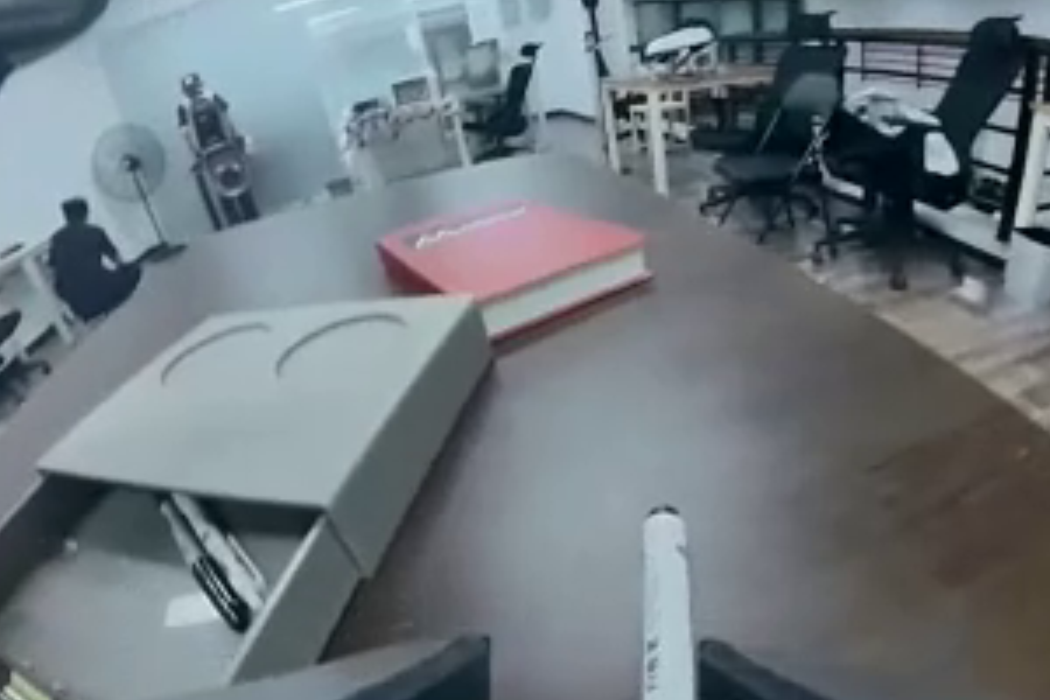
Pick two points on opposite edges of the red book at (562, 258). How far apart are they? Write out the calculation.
Real size ≈ 17.1 cm
Edge pixels: (426, 286), (642, 243)
Size in the image = √((642 - 426)² + (286 - 243)²) = 220 px
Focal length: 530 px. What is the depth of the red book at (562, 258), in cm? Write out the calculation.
Distance from the camera = focal length × real size / size in the image = 530 × 17.1 / 220 = 41.2 cm
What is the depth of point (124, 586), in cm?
20.7
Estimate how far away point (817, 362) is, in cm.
30.5
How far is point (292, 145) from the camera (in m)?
4.469
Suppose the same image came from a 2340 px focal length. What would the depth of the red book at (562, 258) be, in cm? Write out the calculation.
Distance from the camera = focal length × real size / size in the image = 2340 × 17.1 / 220 = 181.9 cm
